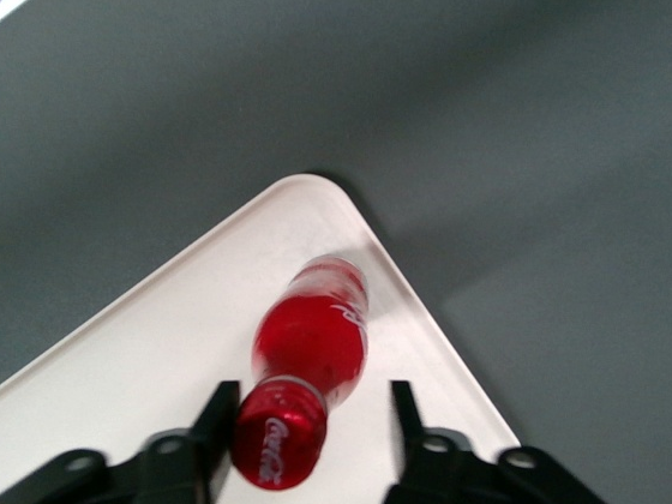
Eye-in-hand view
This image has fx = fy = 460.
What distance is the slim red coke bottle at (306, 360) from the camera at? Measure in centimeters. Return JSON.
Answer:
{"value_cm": 16.8}
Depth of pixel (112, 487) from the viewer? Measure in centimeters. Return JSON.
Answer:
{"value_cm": 10.1}
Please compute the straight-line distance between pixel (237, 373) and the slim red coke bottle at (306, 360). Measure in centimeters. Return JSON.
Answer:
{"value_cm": 16.6}
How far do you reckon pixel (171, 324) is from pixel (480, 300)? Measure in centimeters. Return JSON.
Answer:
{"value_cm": 20.8}
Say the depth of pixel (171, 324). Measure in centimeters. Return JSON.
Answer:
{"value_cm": 31.4}
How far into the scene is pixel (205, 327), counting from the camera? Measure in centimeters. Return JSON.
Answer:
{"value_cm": 31.4}
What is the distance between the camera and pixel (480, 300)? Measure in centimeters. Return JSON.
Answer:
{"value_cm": 30.6}
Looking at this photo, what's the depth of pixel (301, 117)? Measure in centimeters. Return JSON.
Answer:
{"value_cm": 29.1}
